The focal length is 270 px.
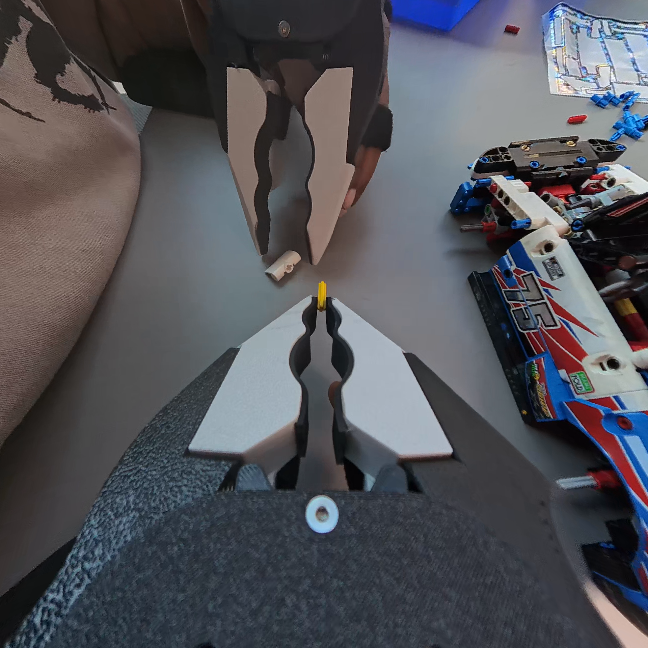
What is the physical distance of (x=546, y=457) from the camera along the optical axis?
146mm

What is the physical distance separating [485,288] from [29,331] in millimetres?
268

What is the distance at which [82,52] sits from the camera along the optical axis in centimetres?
25.2

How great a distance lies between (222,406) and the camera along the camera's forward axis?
0.07 meters

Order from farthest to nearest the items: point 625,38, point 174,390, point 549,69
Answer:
point 625,38 > point 549,69 > point 174,390

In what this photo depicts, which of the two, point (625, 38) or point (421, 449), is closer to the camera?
point (421, 449)

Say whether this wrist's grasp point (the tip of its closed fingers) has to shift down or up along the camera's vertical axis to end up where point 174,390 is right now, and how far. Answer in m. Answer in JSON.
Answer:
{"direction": "down", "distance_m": 0.055}

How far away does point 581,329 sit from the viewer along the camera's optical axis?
130mm

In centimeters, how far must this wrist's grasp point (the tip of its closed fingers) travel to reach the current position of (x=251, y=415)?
9.1

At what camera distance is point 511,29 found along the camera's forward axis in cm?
31.4

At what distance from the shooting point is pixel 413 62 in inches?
11.69

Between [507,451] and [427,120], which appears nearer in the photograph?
[507,451]

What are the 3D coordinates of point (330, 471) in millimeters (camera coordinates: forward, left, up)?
(145, -3, -79)

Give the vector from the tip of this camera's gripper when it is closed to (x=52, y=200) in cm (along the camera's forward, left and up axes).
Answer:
(1.5, 16.8, 6.1)

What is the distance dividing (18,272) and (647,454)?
0.30 m

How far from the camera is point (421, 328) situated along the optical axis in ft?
0.58

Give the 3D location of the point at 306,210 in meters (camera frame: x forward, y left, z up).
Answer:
(0.218, 0.014, 0.091)

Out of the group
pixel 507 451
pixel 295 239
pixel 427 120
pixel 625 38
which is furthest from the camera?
pixel 625 38

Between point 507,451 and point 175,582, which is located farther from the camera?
point 507,451

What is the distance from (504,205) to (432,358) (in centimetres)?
10.9

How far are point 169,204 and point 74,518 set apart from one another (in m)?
0.21

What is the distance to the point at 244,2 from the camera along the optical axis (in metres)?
0.13

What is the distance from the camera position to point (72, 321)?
164mm

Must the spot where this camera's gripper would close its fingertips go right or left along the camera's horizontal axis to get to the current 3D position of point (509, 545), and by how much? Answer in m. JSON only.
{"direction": "right", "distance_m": 0.034}

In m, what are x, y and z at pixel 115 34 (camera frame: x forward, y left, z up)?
(0.249, 0.191, 0.265)

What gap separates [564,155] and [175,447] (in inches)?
10.77

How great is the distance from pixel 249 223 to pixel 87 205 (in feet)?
0.37
